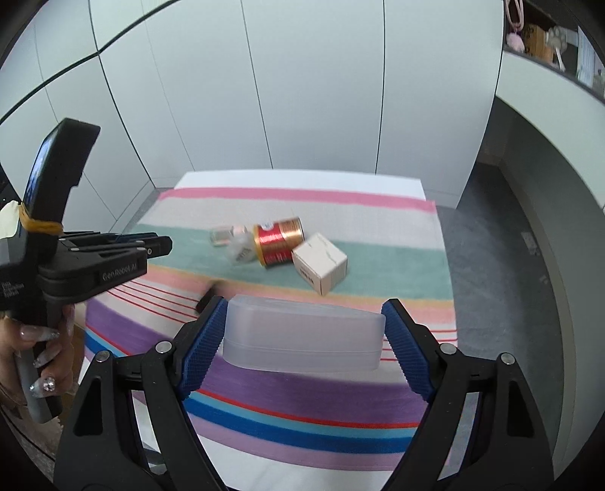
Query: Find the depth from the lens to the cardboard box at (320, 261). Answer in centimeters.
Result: 26.1 centimeters
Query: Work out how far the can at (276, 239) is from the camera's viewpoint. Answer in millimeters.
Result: 288 millimeters
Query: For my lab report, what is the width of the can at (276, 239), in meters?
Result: 0.061 meters
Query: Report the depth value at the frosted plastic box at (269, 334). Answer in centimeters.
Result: 9.1 centimeters
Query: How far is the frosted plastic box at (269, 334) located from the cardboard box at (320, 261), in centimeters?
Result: 17.5 centimeters
